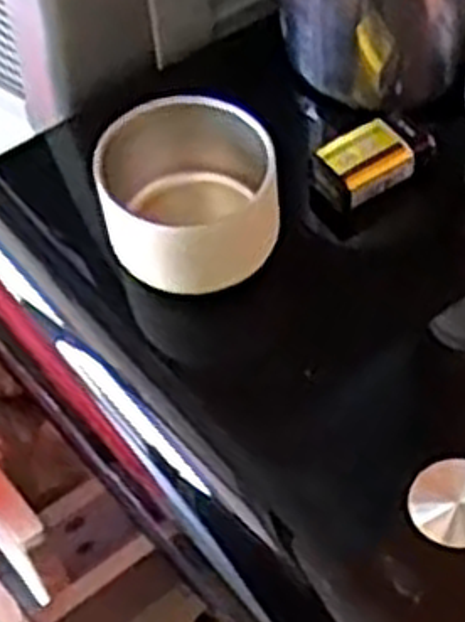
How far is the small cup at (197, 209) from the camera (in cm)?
45.1
